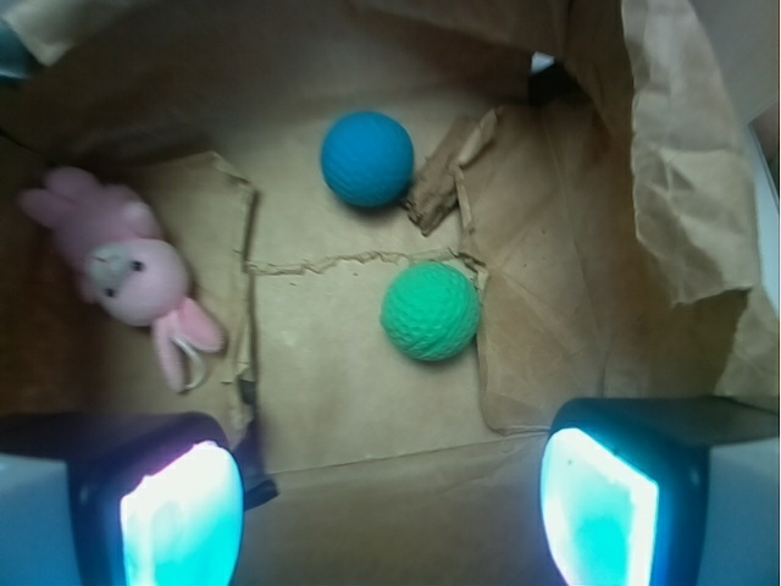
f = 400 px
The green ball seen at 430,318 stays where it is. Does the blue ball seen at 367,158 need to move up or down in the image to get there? down
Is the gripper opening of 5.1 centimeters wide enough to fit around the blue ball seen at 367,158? yes
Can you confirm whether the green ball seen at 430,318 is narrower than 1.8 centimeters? no
